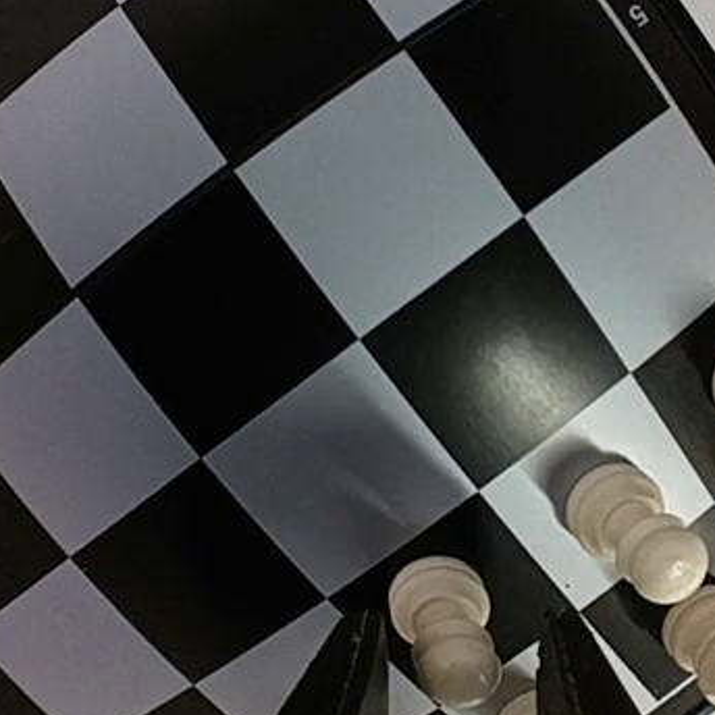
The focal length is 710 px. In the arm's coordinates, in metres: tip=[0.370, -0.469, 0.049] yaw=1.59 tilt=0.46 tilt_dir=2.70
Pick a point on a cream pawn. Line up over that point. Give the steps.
Cream pawn: pixel (445, 626)
Where the gripper would land: (458, 647)
Offset right in the image ≈ -0.001 m
Offset up in the image ≈ 0.002 m
Image right, in the arm's axes = (cos(yaw), sin(yaw)) = (cos(1.59), sin(1.59)) = (-0.019, 1.000)
Image up, in the arm's axes = (-sin(yaw), cos(yaw)) = (-1.000, -0.019)
Move = offset right · image right + offset up · image up = -0.001 · (-0.019, 1.000) + 0.002 · (-1.000, -0.019) = (-0.002, -0.001) m
Goal = tip + move = (0.370, -0.469) + (-0.002, -0.001) = (0.368, -0.470) m
Distance to move = √((-0.002)² + (-0.001)²) = 0.002 m
Lined up before moving (within 0.02 m)? 0.002 < 0.02, so yes
